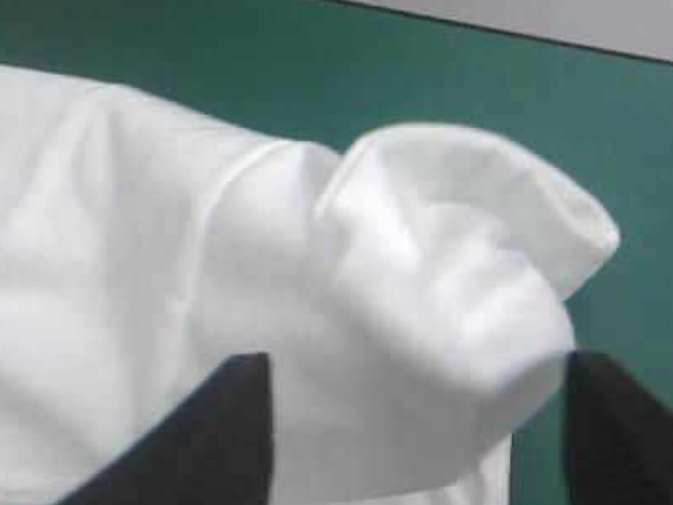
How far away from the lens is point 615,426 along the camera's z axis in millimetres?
95

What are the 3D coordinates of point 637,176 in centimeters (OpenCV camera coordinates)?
(11.2, -2.8, 29.9)

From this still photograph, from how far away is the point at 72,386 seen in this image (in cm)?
28.6

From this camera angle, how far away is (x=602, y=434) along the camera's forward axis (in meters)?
0.101

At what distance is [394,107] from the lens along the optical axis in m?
0.328

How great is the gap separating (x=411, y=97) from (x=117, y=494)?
10.35 inches

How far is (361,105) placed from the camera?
0.331m

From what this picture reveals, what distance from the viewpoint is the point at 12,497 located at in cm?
28.5

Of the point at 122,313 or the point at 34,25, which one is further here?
the point at 34,25

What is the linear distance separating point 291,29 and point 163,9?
0.060 m

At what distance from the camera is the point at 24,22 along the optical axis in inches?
14.72

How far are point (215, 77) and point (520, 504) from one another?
8.12 inches

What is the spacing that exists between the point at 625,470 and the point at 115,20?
32.9cm

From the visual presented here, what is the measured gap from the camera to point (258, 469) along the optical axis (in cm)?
11.7

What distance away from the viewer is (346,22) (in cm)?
34.8

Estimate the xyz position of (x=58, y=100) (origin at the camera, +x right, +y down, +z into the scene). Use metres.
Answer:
(-0.109, -0.060, 0.331)

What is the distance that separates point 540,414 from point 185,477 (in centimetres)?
20.5

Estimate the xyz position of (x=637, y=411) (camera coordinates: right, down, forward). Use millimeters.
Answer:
(36, 19, 98)

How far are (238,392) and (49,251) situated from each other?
0.218 meters
